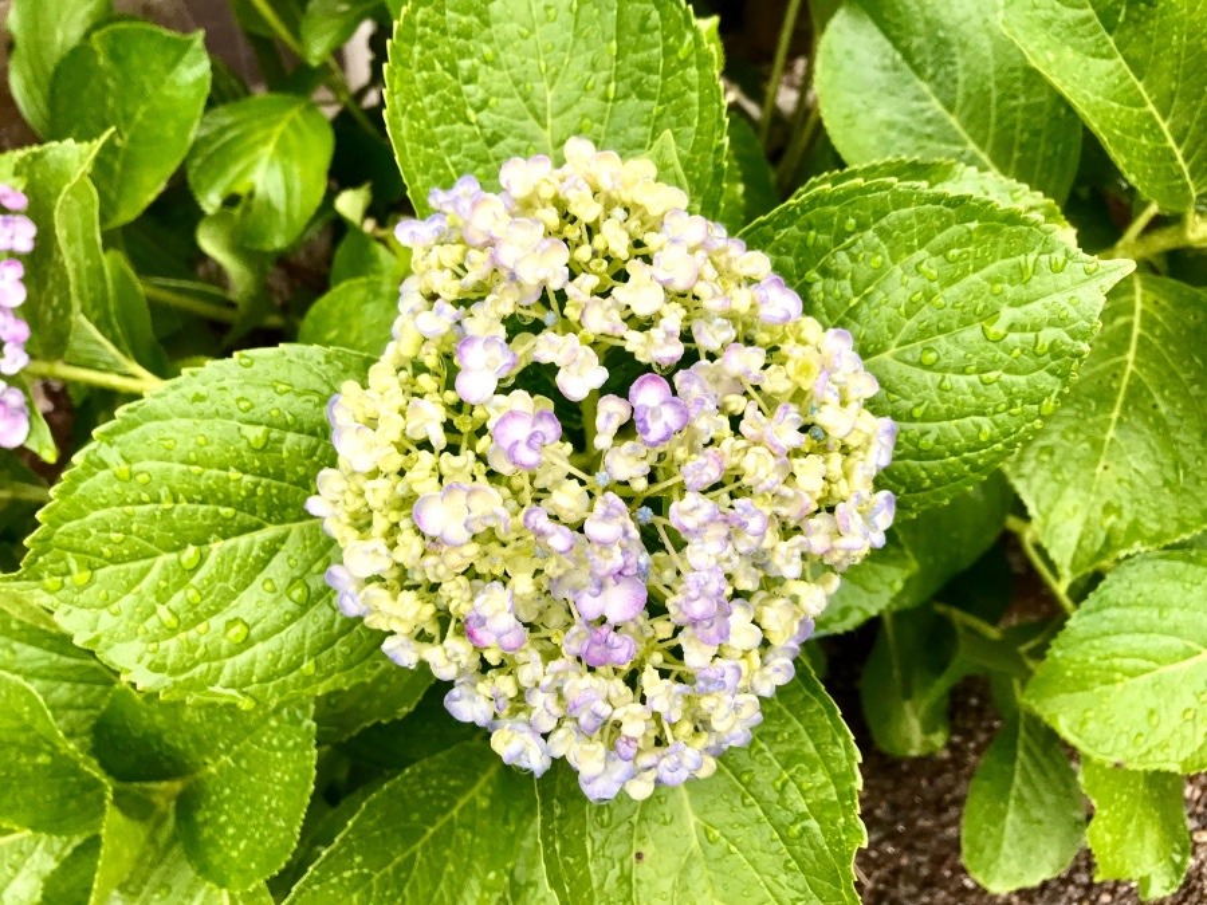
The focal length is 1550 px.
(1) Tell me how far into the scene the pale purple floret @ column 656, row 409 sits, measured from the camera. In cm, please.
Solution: About 31.9 cm.
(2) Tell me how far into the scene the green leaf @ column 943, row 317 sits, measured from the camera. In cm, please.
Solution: About 37.2 cm.
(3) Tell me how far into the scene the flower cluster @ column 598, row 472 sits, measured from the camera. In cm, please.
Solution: About 33.4 cm.
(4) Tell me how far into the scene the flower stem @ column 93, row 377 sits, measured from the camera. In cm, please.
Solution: About 45.4 cm.
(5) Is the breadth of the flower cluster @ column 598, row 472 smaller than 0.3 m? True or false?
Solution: True
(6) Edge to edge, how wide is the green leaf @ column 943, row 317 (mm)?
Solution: Looks like 79 mm.
